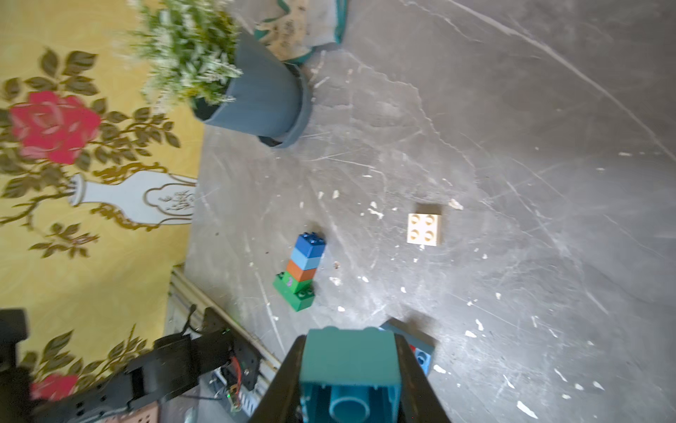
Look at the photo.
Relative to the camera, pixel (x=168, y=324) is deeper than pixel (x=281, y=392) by 23 in.
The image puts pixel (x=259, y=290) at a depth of 17 in.
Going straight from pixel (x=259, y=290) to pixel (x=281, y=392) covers 16 in.
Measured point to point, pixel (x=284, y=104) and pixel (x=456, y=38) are 9 in apart.
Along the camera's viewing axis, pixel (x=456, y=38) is 11 in out.
